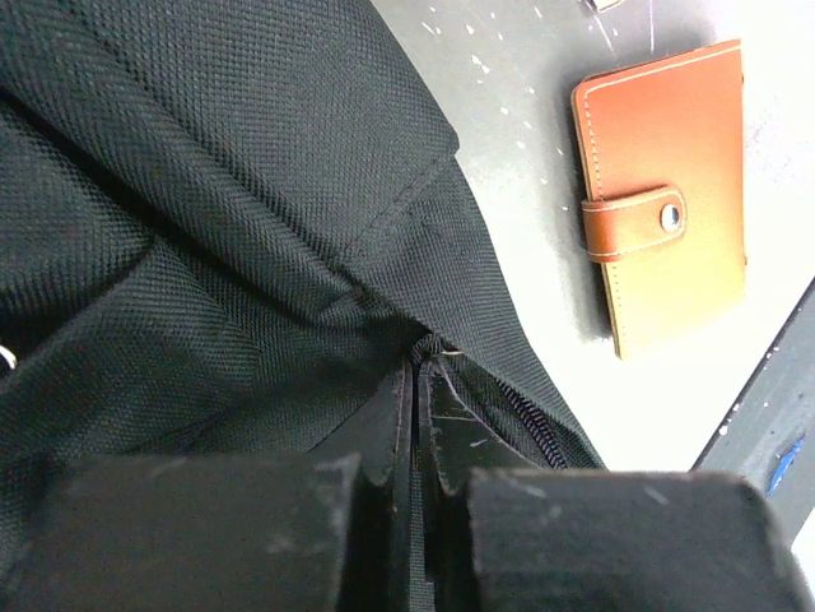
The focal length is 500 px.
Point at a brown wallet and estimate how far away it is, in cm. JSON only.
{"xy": [660, 139], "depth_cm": 17.5}
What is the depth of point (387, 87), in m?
0.10
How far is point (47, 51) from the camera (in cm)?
6.8
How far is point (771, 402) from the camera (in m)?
0.26
